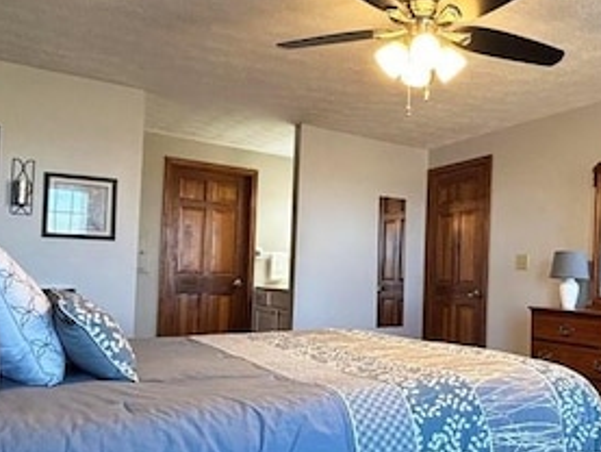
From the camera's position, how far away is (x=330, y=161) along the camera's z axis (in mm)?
5295

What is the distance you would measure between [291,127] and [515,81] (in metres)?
2.20

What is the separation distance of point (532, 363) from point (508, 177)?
10.6 feet

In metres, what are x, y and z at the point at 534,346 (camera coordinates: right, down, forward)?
(1.55, 0.80, 3.69)

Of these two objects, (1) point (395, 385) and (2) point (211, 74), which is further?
(2) point (211, 74)

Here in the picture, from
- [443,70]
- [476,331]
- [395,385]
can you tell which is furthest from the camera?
[476,331]

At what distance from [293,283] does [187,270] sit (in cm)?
147

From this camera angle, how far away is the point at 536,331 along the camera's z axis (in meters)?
3.70

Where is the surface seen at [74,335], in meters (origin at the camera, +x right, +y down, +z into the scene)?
(-0.55, 0.28, 1.65)

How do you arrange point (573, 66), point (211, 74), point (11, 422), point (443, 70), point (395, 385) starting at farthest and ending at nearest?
point (211, 74)
point (573, 66)
point (443, 70)
point (395, 385)
point (11, 422)

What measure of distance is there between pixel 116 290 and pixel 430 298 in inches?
107

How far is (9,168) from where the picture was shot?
13.7 ft

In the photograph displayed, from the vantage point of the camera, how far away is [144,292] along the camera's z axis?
6.01 meters

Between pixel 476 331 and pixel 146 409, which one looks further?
pixel 476 331

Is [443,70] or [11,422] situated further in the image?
[443,70]

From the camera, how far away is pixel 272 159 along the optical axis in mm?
6681

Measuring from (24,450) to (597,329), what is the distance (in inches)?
122

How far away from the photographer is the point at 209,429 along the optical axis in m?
1.22

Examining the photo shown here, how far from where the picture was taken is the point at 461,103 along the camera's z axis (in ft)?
13.8

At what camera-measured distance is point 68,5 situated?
3.21 meters

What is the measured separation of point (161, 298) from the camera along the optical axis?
239 inches

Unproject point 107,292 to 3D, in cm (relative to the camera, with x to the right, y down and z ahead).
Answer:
(-125, 46, 439)

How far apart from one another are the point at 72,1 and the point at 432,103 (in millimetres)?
2285
